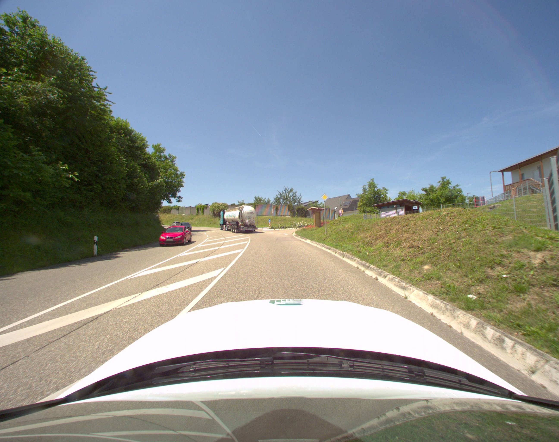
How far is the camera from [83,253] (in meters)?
10.7

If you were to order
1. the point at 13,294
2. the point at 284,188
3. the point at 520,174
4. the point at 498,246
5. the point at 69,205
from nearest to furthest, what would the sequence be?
the point at 498,246, the point at 13,294, the point at 69,205, the point at 520,174, the point at 284,188

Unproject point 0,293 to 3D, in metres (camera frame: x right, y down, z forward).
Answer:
(-6.60, 1.70, 4.88)

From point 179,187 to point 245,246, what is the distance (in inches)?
1132

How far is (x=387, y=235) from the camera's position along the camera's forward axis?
8234mm

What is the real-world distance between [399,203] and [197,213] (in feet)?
240

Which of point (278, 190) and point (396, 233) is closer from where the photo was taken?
point (396, 233)

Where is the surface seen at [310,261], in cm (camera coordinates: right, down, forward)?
(98, 150, 760)

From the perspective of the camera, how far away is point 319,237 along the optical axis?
14831 mm

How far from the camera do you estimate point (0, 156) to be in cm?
870

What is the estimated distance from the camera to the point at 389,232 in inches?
333

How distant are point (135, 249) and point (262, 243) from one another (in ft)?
26.9

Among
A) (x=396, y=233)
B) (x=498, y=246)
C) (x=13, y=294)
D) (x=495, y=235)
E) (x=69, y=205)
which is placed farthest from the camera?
(x=69, y=205)

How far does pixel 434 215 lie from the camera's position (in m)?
7.24

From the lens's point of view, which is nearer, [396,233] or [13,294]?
[13,294]

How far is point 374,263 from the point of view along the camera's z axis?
6170mm

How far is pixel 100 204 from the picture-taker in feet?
55.8

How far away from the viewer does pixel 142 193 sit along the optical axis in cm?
2231

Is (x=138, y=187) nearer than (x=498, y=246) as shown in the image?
No

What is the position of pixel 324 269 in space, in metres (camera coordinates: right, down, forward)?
(1.24, 1.50, 6.38)

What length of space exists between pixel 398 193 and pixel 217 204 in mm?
53122

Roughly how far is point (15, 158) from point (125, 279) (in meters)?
8.80

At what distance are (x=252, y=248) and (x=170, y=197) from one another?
32670mm
